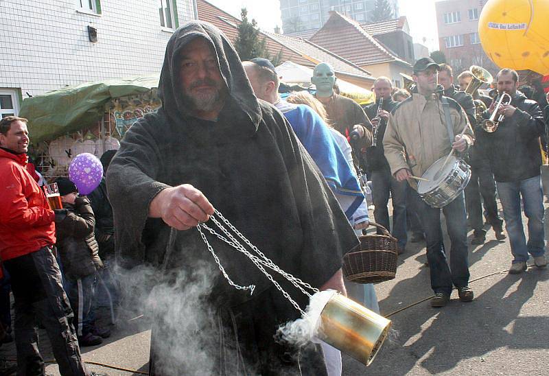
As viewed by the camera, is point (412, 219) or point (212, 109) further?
point (412, 219)

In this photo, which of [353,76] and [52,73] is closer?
[52,73]

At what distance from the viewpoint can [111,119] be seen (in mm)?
7012

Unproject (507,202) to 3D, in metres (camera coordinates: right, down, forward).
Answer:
(2.47, 0.15, 5.82)

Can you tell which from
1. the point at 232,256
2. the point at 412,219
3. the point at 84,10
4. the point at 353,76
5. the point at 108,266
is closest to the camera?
the point at 232,256

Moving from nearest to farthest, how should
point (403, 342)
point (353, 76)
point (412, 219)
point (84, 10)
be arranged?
1. point (403, 342)
2. point (412, 219)
3. point (84, 10)
4. point (353, 76)

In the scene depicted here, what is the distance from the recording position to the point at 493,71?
47.7 m

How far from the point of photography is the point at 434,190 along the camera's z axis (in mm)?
4707

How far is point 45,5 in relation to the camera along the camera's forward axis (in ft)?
30.5

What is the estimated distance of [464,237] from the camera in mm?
5043

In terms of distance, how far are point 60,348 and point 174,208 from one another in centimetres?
290

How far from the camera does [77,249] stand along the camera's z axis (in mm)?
5051

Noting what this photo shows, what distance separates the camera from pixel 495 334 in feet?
14.1

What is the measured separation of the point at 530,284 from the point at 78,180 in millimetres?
4494

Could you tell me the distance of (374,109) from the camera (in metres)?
7.94

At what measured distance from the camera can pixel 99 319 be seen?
5984 mm

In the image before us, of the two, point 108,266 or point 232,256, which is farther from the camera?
point 108,266

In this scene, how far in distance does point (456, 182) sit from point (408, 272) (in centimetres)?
189

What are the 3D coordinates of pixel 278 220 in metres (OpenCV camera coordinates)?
(0.02, 0.13, 2.14)

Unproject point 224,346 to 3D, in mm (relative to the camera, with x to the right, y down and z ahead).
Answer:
(-187, 589, 2037)

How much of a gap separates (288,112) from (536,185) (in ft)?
11.8

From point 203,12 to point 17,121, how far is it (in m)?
20.6

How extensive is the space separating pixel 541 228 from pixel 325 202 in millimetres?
4285
